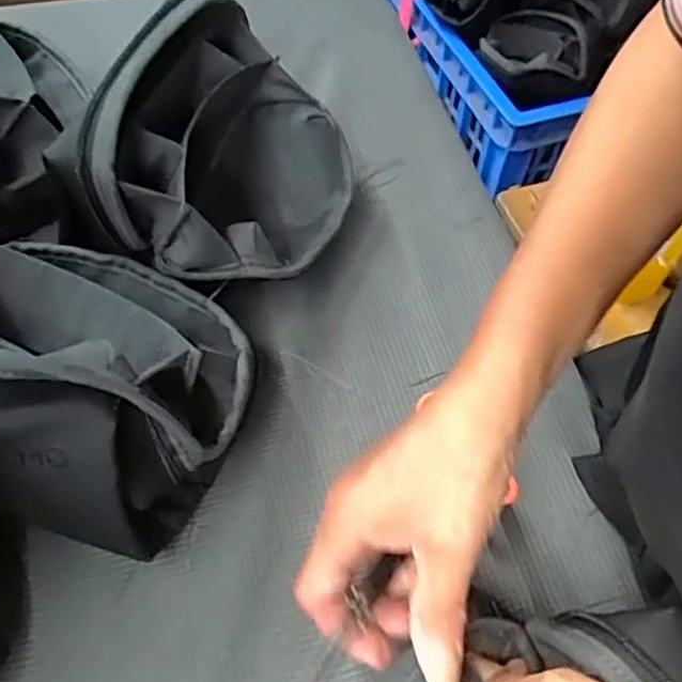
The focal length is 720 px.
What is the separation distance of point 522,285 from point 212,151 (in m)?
0.227

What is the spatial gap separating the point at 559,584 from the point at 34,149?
0.383m

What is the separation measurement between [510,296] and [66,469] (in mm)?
190

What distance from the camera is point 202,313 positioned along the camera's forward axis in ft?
1.250

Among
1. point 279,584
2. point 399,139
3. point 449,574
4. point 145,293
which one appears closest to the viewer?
point 449,574

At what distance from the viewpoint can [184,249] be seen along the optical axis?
0.366 metres

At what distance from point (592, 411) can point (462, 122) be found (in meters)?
0.862

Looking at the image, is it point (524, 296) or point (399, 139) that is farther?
point (399, 139)

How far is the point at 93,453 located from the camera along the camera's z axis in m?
0.279

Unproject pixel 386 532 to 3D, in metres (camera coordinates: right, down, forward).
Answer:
(0.017, 0.072, 0.272)

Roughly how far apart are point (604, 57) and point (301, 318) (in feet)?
2.634

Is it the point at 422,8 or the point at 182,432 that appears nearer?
the point at 182,432

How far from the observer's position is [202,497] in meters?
0.360

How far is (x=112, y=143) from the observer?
0.341m

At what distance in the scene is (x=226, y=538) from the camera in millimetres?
358

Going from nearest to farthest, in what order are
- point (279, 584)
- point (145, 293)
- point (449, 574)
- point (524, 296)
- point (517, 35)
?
point (449, 574)
point (524, 296)
point (279, 584)
point (145, 293)
point (517, 35)

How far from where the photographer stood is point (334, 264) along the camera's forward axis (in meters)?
0.455

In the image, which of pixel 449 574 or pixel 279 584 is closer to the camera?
pixel 449 574

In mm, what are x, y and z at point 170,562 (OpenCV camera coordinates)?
(-82, 106, 348)

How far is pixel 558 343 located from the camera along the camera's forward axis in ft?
0.952

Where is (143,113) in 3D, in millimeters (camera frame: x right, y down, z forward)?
(-104, -120, 373)

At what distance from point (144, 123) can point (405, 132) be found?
0.213m

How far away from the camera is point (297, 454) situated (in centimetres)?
38.2
